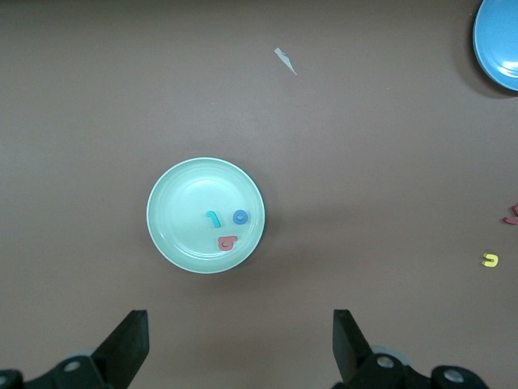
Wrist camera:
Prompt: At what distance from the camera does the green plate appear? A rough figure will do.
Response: 55 centimetres or so.

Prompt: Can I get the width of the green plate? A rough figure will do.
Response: Probably around 20 centimetres.

